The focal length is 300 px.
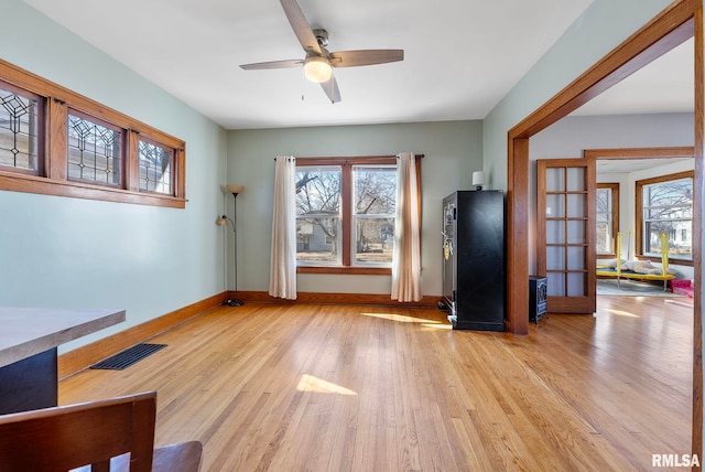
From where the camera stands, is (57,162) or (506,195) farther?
(506,195)

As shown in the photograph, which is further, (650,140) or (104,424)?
(650,140)

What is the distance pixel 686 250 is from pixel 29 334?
29.9 feet

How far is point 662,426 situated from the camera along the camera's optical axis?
1.73 m

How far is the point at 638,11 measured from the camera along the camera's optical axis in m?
1.62

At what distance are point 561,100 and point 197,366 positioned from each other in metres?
3.64

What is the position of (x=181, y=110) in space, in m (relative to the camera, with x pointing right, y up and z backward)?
(-2.07, 1.51, -3.60)

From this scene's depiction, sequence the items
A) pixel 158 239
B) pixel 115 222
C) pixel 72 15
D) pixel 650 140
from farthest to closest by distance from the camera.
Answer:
pixel 650 140
pixel 158 239
pixel 115 222
pixel 72 15

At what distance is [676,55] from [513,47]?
1.46m

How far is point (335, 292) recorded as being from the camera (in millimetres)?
4520

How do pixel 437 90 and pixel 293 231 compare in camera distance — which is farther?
pixel 293 231

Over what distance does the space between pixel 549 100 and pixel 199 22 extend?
285 cm

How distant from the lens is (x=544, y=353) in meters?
2.76

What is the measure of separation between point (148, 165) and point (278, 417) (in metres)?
2.94

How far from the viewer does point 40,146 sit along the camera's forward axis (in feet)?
7.18

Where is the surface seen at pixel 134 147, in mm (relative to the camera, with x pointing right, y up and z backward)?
(-2178, 888, -2980)

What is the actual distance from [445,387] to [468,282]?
5.00ft

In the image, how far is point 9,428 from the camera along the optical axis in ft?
1.26

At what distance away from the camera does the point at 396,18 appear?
2.18 metres

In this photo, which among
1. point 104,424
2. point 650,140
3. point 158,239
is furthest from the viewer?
point 650,140

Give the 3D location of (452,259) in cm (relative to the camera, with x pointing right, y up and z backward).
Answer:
(122, -29, -366)

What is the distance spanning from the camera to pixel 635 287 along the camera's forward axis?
573cm

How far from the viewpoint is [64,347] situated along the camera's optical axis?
2.25 metres
